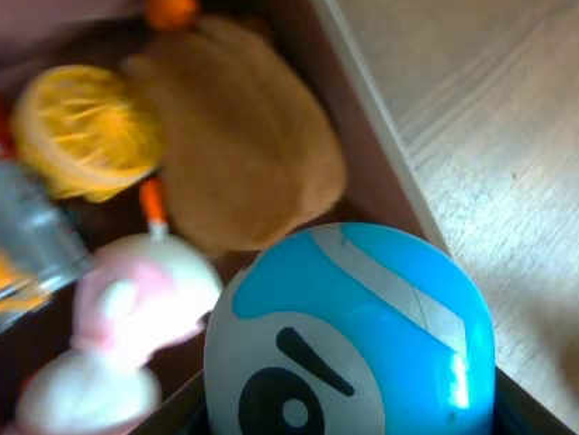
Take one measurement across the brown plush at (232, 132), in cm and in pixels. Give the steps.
True span ≈ 7.0 cm
Edge pixels: (163, 160), (315, 100)
Span in pixels = sqrt((315 - 163)^2 + (160 - 100)^2) = 163 px
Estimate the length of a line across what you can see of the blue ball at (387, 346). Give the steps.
True span ≈ 4.7 cm
Edge pixels: (205, 345), (494, 347)
Span in pixels = sqrt((494 - 205)^2 + (347 - 345)^2) = 289 px
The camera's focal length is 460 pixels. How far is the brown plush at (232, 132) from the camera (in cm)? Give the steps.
Distance from the camera = focal length * true span / span in pixels = 460 * 7.0 / 163 = 19.8 cm
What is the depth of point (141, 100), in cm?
18.7
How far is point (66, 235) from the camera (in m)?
0.165
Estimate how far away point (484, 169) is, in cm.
35.4
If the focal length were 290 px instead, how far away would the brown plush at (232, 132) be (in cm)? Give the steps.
Distance from the camera = focal length * true span / span in pixels = 290 * 7.0 / 163 = 12.5 cm
